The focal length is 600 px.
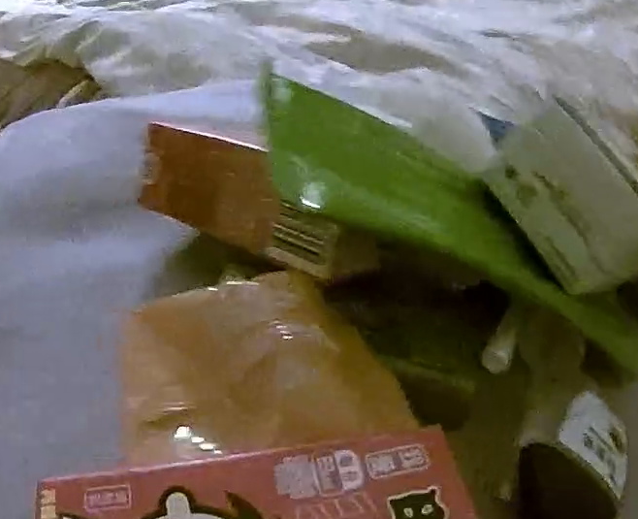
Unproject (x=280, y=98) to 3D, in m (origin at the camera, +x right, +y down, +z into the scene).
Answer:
(-0.009, -0.041, 0.146)

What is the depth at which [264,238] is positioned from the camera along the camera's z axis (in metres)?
0.173

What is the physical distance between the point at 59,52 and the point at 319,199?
66.4cm

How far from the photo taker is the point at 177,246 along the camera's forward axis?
211 mm

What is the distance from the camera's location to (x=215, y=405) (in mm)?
135

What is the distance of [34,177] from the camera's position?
0.748 feet

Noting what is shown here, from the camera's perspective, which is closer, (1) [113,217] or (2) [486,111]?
(1) [113,217]

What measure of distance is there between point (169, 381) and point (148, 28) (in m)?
0.559

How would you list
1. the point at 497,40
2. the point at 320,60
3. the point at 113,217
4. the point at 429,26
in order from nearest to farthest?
the point at 113,217, the point at 320,60, the point at 429,26, the point at 497,40

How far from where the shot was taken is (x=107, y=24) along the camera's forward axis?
2.014 ft

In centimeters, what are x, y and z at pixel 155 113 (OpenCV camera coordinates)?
(-7.6, -7.3, 27.6)

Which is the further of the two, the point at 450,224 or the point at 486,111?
the point at 486,111

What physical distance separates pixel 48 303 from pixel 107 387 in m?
0.041

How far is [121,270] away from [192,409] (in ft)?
0.261

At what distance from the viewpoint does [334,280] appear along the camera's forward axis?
0.156 metres

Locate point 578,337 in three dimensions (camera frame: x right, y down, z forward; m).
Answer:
(0.080, 0.020, 0.170)

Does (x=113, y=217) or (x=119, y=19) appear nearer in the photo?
(x=113, y=217)

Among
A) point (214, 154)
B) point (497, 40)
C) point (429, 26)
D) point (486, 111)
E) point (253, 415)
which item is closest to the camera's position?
point (253, 415)

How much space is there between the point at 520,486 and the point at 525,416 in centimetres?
2.0

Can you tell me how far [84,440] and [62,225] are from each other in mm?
97

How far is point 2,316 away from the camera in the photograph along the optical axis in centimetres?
16.9

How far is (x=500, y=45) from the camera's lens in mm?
790

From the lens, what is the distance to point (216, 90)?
1.038 ft
